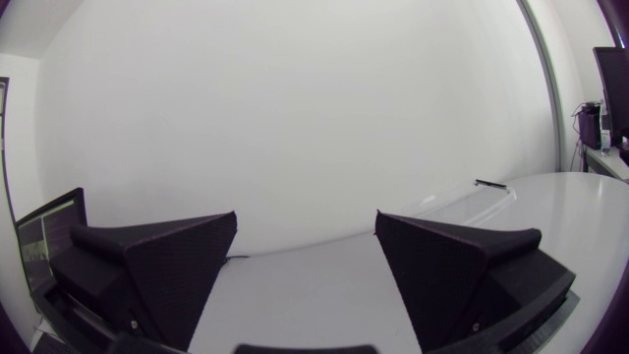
Query: Please report the distance between the lens and the spot at pixel (215, 18). A rough figure will do.
Result: about 71 cm
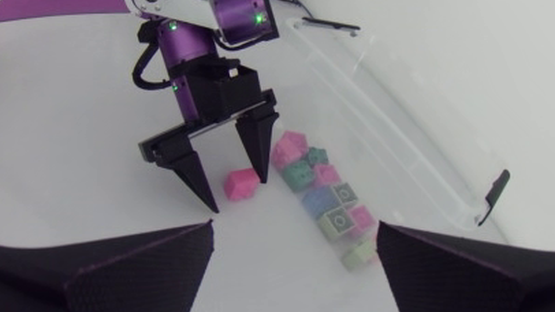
Query: Please report the distance between the lens and the spot at pixel (365, 214). A rough figure will do.
Result: about 41 cm
